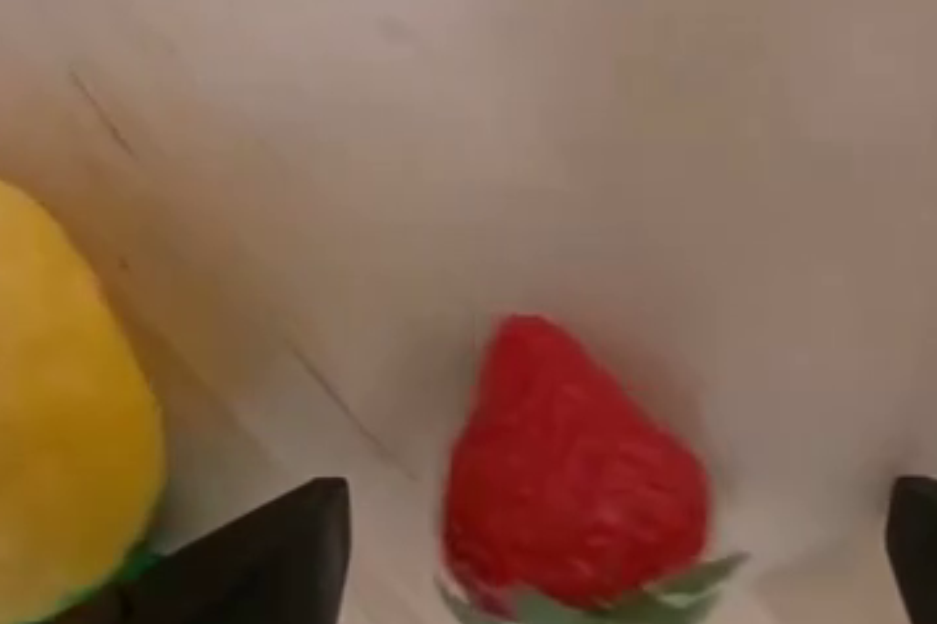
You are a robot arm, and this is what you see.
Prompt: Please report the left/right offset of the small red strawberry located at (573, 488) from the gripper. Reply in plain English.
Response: Something like 0.8cm to the left.

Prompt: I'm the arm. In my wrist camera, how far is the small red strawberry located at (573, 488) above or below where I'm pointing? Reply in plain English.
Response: 1.4cm up relative to the gripper axis.

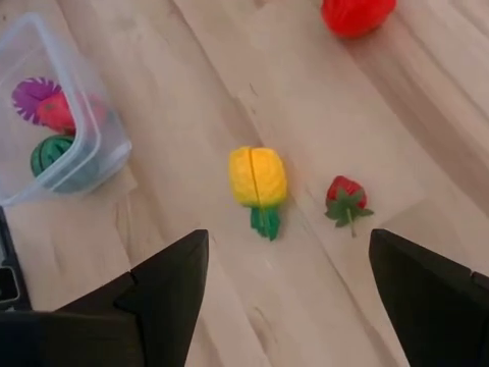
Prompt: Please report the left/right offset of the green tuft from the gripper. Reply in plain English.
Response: Something like 0.9cm to the left.

